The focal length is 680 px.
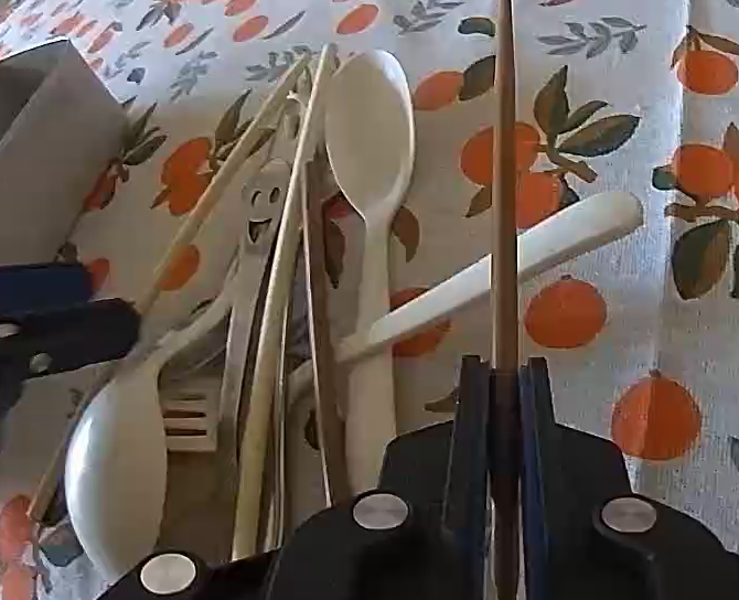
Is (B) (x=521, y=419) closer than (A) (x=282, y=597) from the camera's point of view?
No

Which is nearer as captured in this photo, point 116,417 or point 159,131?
point 116,417

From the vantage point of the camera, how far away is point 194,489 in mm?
186

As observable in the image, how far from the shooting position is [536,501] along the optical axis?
3.39 inches

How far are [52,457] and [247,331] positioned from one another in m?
0.09

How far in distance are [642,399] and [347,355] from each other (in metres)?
0.07

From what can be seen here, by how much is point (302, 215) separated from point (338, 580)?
0.480 feet

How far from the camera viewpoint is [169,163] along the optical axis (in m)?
0.28

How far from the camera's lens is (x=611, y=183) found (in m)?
0.18

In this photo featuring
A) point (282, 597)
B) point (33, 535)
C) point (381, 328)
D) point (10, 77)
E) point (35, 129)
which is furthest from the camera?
point (10, 77)

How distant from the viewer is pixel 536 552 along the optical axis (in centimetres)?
7.9

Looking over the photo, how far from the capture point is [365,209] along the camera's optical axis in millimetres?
214

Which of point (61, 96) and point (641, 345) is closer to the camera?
point (641, 345)

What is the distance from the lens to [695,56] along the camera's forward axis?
7.60 inches

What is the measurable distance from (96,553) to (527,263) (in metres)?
0.14

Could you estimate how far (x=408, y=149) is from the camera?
0.21 meters

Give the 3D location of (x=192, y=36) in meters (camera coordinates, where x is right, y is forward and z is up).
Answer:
(-0.103, 0.351, 0.141)

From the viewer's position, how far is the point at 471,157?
0.687 feet

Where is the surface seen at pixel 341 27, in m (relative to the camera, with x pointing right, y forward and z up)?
(-0.016, 0.289, 0.121)

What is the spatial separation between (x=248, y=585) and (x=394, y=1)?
265 mm

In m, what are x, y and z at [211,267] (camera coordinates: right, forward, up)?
(-0.056, 0.234, 0.010)

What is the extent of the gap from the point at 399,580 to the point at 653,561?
1.17 inches

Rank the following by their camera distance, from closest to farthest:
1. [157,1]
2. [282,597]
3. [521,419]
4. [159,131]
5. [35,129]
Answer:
[282,597] < [521,419] < [35,129] < [159,131] < [157,1]
